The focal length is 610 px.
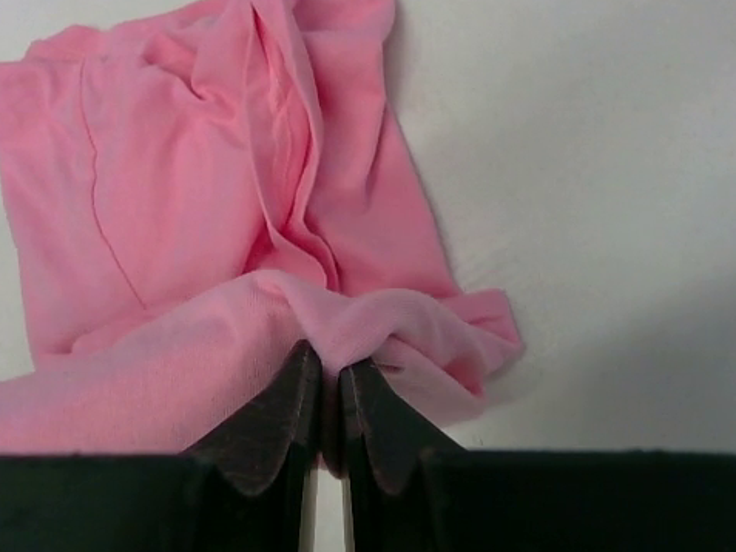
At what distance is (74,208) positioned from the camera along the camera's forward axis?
31.2 centimetres

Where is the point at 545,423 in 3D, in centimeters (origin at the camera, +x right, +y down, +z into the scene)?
(7.3, 6.1, 25.7)

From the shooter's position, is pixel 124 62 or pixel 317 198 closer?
pixel 317 198

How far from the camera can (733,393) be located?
24.1cm

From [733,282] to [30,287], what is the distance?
334 millimetres

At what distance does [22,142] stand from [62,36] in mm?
67

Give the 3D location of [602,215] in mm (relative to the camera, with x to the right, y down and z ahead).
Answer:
(98, -26, 260)

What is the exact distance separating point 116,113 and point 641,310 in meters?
0.265

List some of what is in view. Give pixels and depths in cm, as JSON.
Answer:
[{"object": "tabletop", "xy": [613, 134], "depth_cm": 26.3}]

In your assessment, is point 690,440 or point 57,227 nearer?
point 690,440

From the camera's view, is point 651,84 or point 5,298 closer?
point 651,84

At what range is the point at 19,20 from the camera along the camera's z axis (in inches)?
13.99

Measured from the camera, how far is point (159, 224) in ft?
0.960

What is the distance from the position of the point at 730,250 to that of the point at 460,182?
111mm

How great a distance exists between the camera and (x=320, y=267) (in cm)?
26.7

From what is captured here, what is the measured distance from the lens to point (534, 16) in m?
0.277

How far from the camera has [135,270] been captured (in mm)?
295

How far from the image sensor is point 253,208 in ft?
0.892
